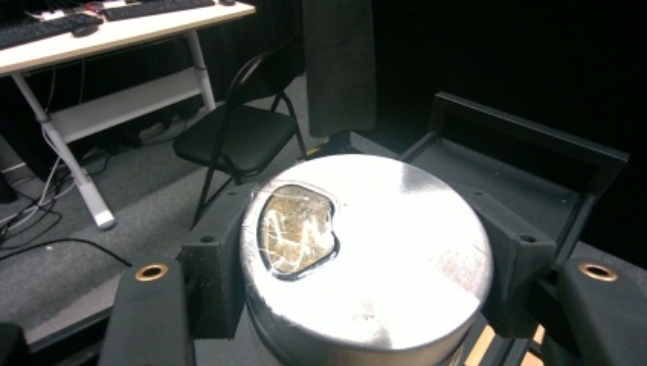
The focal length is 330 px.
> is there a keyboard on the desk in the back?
yes, there is
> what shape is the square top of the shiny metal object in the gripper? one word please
round
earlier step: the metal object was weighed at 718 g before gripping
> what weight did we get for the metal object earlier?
it weighed 718 g.
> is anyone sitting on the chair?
no, the chair is empty.
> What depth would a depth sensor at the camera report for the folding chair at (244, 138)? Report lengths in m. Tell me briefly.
From the viewpoint of this photo, the folding chair at (244, 138) is 1.169 m away.
